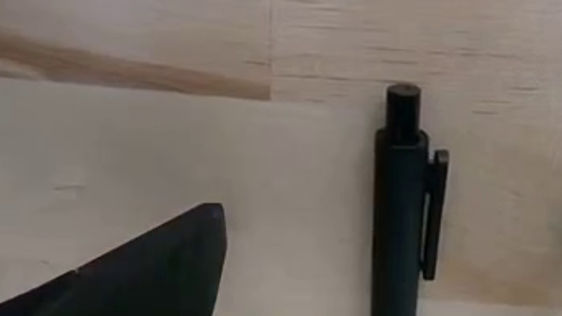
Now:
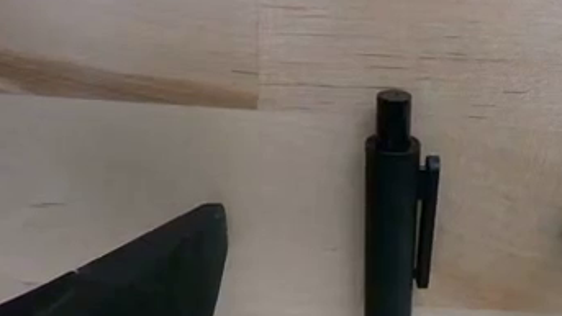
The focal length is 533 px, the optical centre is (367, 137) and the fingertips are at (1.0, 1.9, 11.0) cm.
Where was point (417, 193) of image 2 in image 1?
[425, 187]
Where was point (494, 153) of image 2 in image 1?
[502, 148]
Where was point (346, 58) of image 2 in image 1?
[357, 51]
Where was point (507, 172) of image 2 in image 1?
[515, 168]
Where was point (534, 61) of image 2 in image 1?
[546, 58]
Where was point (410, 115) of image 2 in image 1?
[419, 109]
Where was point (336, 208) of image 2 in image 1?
[345, 200]
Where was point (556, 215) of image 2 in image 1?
out of view
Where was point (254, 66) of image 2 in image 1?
[267, 57]
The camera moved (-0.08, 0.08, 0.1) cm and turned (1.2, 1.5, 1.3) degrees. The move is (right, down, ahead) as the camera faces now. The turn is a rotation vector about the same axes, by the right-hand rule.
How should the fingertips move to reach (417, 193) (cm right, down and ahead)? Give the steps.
Same point in image 1: (425, 187)
Lens distortion: small
Corrected for the turn = (425, 187) rotated by (-1.2, -1.5, -1.3) degrees = (412, 197)
Parallax in x = 412 - 417 = -5 px, too small to triangulate
Estimated depth ≈ 10.7 cm
Right of the camera = (x - centre x) · depth / focal length = (417 - 367) · 10.7 / 533 = 1.0 cm
Down from the camera = (y - centre y) · depth / focal length = (193 - 137) · 10.7 / 533 = 1.1 cm
From the fingertips = (right, down, depth) - fingertips = (1.0, 1.1, 10.7) - (1.0, 1.9, 11.0) = (0.0, -0.8, -0.3) cm
Would the fingertips close on that exact spot? yes
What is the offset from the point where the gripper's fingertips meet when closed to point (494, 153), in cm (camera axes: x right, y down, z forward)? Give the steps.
Same point in image 1: (502, 148)
Lens distortion: small
Corrected for the turn = (502, 148) rotated by (-1.2, -1.5, -1.3) degrees = (488, 156)
Parallax in x = 488 - 494 = -6 px, too small to triangulate
Estimated depth ≈ 10.6 cm
Right of the camera = (x - centre x) · depth / focal length = (494 - 367) · 10.6 / 533 = 2.5 cm
Down from the camera = (y - centre y) · depth / focal length = (153 - 137) · 10.6 / 533 = 0.3 cm
From the fingertips = (right, down, depth) - fingertips = (2.5, 0.3, 10.6) - (1.0, 1.9, 11.0) = (1.5, -1.6, -0.4) cm
Would the fingertips close on that exact spot? maybe
